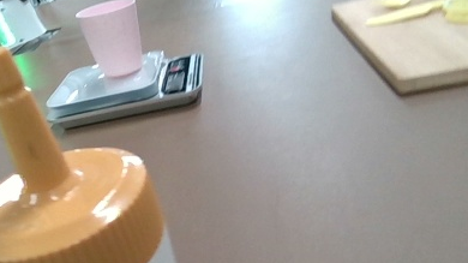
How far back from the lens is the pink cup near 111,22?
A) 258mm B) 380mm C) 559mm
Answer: C)
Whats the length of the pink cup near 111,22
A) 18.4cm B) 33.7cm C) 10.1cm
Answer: C)
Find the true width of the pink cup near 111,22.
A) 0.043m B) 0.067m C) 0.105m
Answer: B)
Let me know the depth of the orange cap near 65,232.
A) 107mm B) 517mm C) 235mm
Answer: A)
